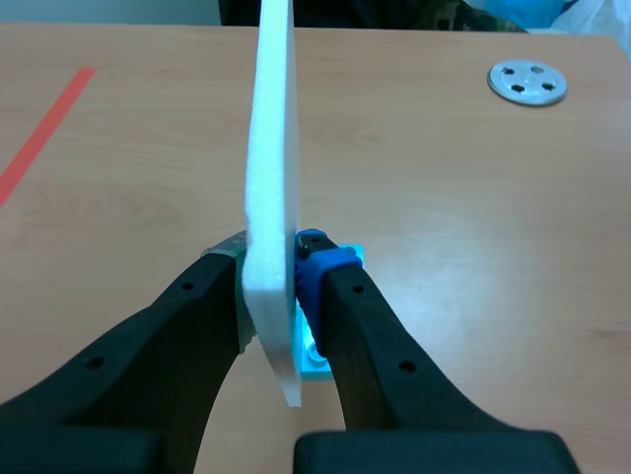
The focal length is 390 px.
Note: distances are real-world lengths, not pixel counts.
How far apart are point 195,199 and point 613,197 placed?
34.3cm

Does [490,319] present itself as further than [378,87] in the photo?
No

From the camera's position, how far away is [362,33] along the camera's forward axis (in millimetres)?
456

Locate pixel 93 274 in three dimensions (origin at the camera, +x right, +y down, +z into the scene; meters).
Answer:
(-0.168, 0.029, 0.282)

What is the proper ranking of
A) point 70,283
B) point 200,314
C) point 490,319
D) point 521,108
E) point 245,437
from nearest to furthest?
point 200,314, point 245,437, point 490,319, point 70,283, point 521,108

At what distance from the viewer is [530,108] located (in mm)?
375

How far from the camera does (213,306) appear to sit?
0.301ft

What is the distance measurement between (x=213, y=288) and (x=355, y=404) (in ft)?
0.14

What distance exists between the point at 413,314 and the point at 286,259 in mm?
195

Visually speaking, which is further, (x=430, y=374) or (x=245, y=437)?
(x=245, y=437)

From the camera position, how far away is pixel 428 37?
0.45 metres

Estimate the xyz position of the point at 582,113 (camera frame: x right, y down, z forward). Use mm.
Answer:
(253, -118, 369)

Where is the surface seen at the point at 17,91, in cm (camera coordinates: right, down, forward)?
(-32.4, -15.3, 40.5)

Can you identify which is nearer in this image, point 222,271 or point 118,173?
point 222,271

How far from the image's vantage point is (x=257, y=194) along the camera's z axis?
0.08 meters

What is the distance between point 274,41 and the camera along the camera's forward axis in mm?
101

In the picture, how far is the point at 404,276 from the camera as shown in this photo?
276mm

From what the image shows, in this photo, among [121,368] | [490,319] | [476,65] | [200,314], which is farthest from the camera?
[476,65]

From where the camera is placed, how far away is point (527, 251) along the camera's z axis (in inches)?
11.25

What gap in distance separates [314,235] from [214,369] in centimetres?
4.8

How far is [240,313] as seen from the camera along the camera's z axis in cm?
10.7

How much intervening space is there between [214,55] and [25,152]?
216 millimetres

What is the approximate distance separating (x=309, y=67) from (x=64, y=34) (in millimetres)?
313
